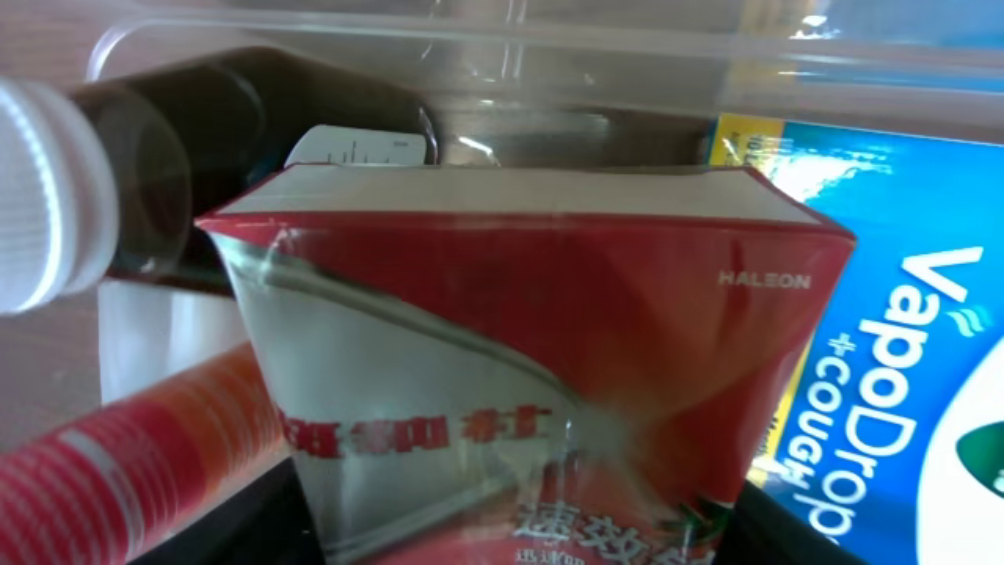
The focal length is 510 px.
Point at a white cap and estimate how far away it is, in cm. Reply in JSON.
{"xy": [57, 181], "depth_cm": 6.7}
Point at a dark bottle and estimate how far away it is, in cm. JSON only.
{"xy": [134, 154], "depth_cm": 7.8}
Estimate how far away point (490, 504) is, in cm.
6.8
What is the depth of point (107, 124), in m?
0.08
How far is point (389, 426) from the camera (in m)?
0.06
